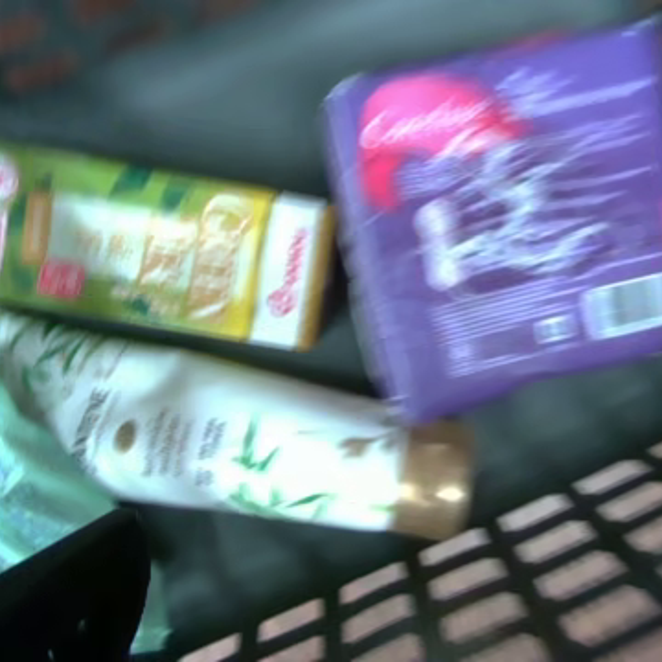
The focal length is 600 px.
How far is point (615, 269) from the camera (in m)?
0.21
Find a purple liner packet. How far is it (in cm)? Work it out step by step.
Pixel: (528, 249)
Edge pixels: (483, 55), (557, 373)
Size in the image = sqrt((557 - 483)^2 + (373 - 55)^2) = 326 px
True size: about 11.3 cm
Depth = focal length * true size / size in the image = 600 * 11.3 / 326 = 20.8 cm
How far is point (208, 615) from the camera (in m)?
0.25
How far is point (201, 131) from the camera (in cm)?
24.3
